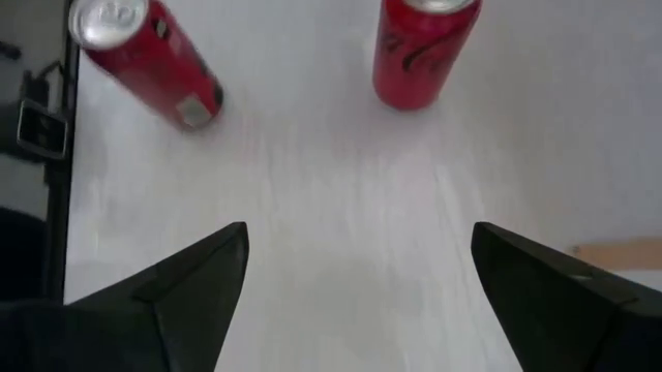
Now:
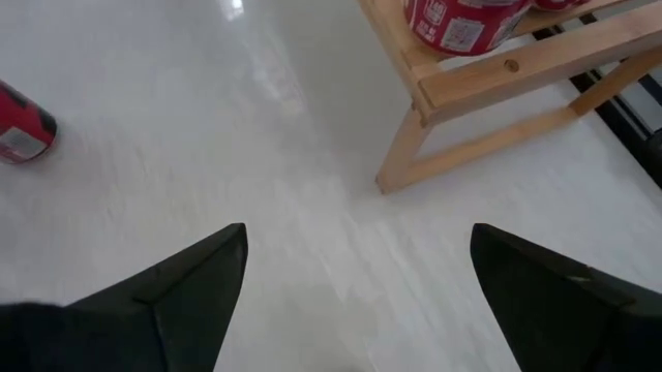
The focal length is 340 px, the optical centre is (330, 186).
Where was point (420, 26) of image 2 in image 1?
out of view
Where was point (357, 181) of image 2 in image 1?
[547, 241]
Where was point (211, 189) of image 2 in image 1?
[370, 205]
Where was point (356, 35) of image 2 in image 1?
[580, 50]
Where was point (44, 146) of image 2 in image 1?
[210, 116]
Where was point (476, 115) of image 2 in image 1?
out of view
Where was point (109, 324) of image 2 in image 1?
on the gripper
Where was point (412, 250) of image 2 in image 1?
hidden
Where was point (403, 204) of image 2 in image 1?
hidden
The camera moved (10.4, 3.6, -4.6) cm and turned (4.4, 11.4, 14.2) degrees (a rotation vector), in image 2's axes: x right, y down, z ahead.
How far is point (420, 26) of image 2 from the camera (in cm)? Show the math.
Match in image 1: out of view, so can't triangulate
Depth by eye ≈ 19.2 cm
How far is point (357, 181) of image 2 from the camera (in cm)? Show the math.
Match in image 1: (547, 241)
Lens distortion: small
Without the rotation = (547, 241) rotated by (-4.4, -11.4, -14.2) degrees = (472, 219)
Parallax in x = 472 − 357 = 115 px
Pixels from centre = 472 − 330 = 142 px
Depth = (focal length × move right − pixels from centre × move ahead) / parallax = (340 × 10.4 − 142 × (-4.6)) / 115 = (3536 − (-653.2)) / 115 = 4189.2 / 115 = 36.4 cm
